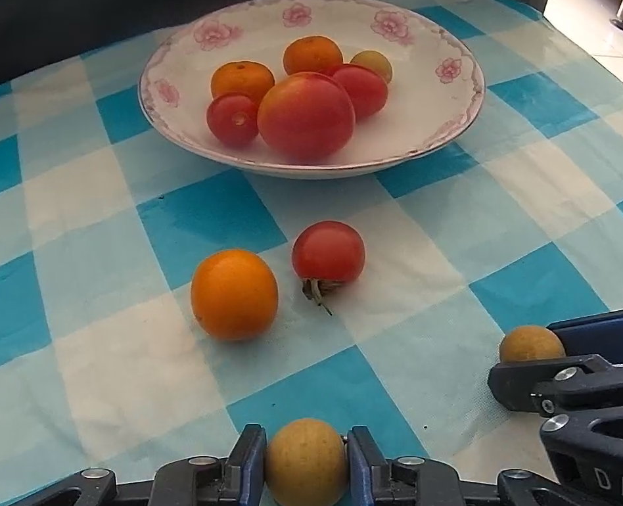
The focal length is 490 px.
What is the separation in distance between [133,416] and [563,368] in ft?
0.487

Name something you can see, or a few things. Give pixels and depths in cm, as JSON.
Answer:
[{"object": "stem", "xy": [314, 290], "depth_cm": 18.8}, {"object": "loose round orange fruit", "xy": [234, 294], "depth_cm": 16.8}]

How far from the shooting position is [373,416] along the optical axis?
0.550 feet

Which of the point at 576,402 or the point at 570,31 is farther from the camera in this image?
the point at 570,31

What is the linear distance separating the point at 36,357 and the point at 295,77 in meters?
0.165

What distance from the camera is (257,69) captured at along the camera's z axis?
247mm

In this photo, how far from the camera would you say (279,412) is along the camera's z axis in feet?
0.552

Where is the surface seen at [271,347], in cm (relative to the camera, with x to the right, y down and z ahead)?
(-1.5, 3.6, 18.4)

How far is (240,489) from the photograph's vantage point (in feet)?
0.324

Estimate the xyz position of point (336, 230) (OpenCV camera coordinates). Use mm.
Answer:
(10, -9, 191)

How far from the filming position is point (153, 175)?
242 millimetres

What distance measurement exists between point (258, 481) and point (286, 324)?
0.262 ft

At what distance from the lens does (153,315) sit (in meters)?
0.191

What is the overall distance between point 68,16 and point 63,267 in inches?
8.27

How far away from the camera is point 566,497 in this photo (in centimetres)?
8.0

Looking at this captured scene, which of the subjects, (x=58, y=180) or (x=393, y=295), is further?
(x=58, y=180)

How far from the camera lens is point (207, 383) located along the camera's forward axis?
174 millimetres

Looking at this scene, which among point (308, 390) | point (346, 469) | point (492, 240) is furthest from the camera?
point (492, 240)
